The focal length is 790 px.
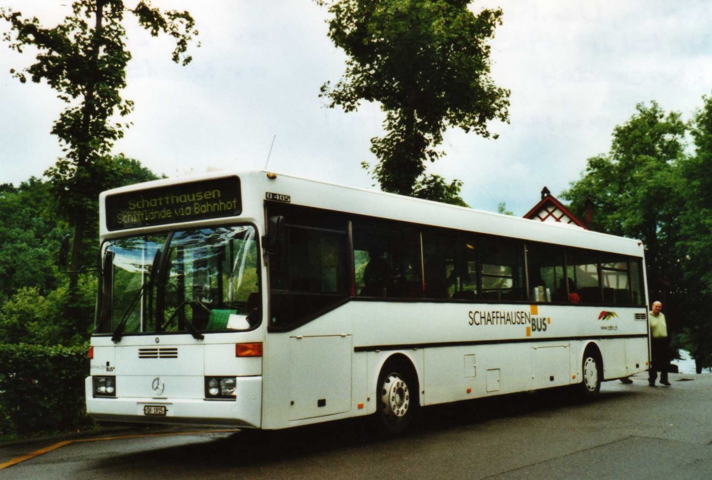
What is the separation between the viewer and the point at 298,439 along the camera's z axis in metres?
10.4

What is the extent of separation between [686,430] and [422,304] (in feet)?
12.6

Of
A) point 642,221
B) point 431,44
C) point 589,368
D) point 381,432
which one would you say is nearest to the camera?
point 381,432

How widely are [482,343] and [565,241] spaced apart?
3659mm

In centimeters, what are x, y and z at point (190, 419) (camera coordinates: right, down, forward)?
(-169, 184, 811)

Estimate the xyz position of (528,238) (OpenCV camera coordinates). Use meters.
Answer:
(2.90, -0.03, 13.34)

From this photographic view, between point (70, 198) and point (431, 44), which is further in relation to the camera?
point (431, 44)

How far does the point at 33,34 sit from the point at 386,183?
1586 cm

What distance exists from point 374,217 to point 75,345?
22.5 ft

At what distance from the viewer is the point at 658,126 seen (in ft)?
167

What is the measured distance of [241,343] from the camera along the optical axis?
8023 millimetres

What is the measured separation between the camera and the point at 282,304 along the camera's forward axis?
8.42 metres

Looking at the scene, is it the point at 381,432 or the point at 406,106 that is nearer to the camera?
the point at 381,432

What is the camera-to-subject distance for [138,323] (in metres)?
8.73

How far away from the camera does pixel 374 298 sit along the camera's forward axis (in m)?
9.80

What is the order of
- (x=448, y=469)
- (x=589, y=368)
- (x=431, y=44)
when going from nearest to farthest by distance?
(x=448, y=469)
(x=589, y=368)
(x=431, y=44)

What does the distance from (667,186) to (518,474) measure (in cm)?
4096

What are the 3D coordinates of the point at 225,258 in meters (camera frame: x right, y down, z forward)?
(-1.37, 0.19, 8.34)

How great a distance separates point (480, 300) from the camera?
11812 millimetres

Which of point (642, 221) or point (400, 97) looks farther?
point (642, 221)

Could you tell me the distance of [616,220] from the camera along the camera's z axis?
162 feet

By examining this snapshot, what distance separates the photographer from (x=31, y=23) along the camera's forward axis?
14734 millimetres

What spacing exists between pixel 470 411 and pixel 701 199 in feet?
103
